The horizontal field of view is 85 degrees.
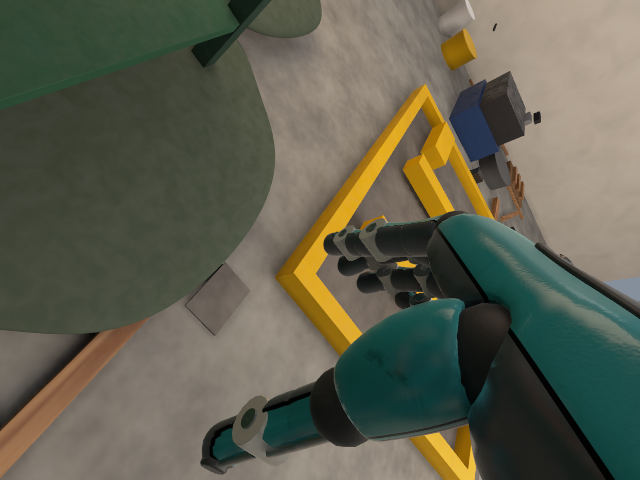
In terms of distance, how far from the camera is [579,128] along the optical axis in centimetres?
469.4

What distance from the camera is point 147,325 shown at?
41.52 inches

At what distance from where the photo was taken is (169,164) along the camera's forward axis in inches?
43.73

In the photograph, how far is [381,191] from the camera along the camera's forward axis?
2.24 m

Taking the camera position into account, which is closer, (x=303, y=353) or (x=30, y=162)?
(x=30, y=162)

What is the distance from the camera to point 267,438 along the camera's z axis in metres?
0.07

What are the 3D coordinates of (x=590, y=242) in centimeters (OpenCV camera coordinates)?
(430.4, 4.0, 555.7)

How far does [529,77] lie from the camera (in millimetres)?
4582

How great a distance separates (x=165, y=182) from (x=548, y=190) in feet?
19.21

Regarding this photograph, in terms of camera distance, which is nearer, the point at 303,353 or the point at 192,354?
the point at 192,354

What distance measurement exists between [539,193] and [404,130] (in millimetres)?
4057

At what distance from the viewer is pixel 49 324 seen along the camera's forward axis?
0.81m

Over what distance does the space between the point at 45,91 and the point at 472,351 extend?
36.72 inches

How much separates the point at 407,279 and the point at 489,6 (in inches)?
216.31

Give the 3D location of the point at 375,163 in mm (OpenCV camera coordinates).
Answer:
(329, -454, 2072)

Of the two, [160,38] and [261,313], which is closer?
[160,38]

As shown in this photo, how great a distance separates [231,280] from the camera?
1.29 m

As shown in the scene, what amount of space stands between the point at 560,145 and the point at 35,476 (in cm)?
605.3

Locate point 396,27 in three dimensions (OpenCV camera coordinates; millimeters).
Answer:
(711, -1976, 3248)

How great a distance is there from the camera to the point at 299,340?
1470 mm

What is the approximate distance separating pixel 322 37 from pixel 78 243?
6.471 feet

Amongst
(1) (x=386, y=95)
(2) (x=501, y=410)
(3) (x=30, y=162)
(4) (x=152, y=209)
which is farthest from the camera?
(1) (x=386, y=95)

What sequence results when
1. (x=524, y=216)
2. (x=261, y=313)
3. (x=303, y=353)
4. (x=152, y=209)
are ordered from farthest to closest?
(x=524, y=216) > (x=303, y=353) > (x=261, y=313) > (x=152, y=209)
